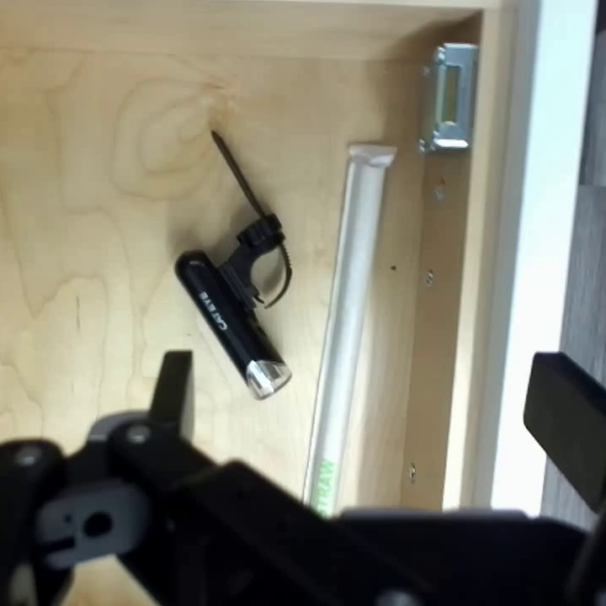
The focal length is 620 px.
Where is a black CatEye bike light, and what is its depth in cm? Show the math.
Pixel: (220, 287)
Endpoints: (190, 296), (284, 236)
Apparent size = sqrt((284 - 190)^2 + (296 - 236)^2) = 112 px
Real size: about 5.9 cm
Depth = focal length * real size / apparent size = 620 * 5.9 / 112 = 32.7 cm
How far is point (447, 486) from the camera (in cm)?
26.6
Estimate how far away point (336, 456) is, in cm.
34.7
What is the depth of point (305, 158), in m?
0.33
